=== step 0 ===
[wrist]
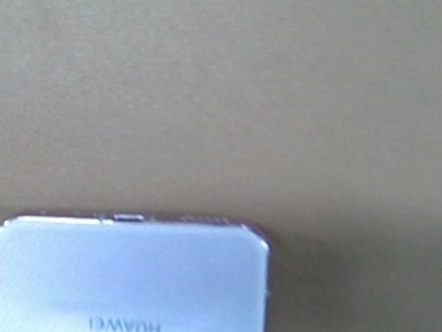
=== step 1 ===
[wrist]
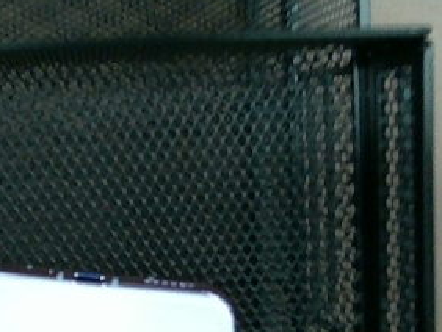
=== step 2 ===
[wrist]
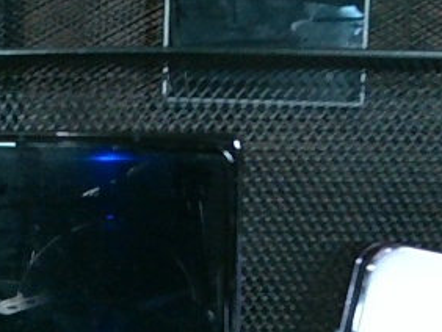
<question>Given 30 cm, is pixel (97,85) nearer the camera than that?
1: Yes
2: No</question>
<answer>1</answer>
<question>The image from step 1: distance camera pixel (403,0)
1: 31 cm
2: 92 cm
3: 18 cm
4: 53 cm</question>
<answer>1</answer>
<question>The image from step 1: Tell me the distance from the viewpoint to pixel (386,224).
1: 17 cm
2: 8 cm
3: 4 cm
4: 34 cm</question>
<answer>1</answer>
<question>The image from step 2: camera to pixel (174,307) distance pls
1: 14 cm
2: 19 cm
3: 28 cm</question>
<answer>1</answer>
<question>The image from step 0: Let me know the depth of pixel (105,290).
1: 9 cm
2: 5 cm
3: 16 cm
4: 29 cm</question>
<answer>3</answer>
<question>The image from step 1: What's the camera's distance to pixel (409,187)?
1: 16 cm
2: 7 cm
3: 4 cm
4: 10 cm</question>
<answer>1</answer>
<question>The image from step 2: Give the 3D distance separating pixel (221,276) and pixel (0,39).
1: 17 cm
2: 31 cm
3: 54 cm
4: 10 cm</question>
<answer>1</answer>
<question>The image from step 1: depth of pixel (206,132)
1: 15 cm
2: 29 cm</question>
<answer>2</answer>
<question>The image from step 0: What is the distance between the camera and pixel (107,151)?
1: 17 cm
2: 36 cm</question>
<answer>1</answer>
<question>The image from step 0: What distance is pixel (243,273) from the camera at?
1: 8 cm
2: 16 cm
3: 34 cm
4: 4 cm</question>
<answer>2</answer>
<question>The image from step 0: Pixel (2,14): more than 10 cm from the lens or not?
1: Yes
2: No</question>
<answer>1</answer>
